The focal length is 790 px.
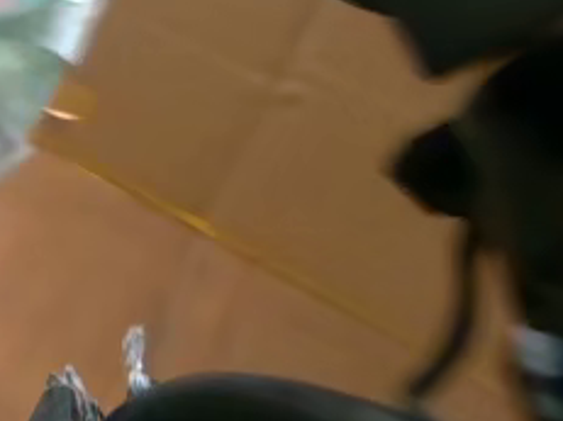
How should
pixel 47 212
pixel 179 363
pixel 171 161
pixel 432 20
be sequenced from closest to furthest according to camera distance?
pixel 432 20, pixel 179 363, pixel 47 212, pixel 171 161

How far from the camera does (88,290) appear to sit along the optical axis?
657 millimetres

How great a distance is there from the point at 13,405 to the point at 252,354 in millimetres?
260

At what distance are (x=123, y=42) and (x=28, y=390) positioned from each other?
16.90 inches

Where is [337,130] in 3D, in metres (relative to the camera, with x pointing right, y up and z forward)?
(0.052, 0.082, 0.830)

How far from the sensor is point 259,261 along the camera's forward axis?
0.88 m

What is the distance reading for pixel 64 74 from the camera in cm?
83.9

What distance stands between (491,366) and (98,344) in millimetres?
453

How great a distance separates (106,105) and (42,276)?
0.27 m

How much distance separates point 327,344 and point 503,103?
64.3 centimetres

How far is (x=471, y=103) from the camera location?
186mm

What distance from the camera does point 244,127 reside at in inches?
32.97

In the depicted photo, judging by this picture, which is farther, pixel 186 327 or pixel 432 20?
pixel 186 327

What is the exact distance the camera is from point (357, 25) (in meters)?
0.80

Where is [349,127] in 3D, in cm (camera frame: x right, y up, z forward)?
(6.4, 8.4, 82.8)

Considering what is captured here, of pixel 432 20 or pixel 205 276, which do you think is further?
pixel 205 276

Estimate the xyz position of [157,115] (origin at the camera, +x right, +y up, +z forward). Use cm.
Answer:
(-13.3, 10.2, 84.2)

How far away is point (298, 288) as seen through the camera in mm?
878

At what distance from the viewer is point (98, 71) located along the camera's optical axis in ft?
2.74

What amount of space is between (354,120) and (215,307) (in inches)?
9.34

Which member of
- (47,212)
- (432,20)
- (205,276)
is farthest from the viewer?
(205,276)

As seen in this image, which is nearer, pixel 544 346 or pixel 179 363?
pixel 544 346

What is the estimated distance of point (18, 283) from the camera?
2.007ft
